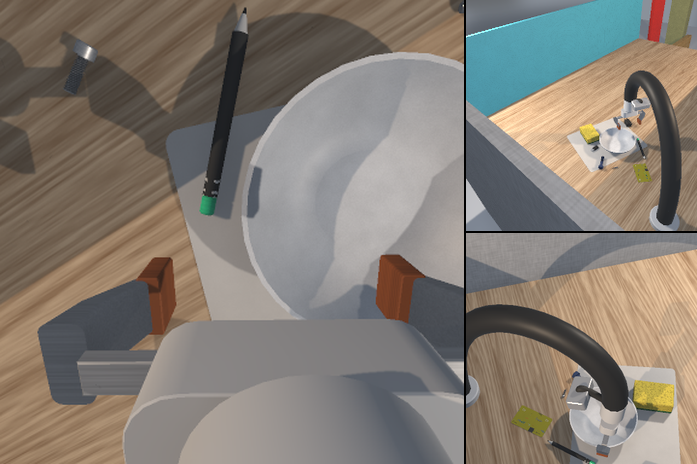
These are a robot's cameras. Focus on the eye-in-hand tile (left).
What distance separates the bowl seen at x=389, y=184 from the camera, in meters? It's roughly 0.214 m from the lens.
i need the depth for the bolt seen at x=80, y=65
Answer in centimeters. Close to 20.8 cm.
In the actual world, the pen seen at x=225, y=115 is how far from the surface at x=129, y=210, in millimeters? Roughly 93 mm.
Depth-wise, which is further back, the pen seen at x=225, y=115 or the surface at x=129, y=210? The surface at x=129, y=210.
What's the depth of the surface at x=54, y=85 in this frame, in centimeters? The camera is 22.1 cm from the surface at x=54, y=85.
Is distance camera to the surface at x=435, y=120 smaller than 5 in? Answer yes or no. no
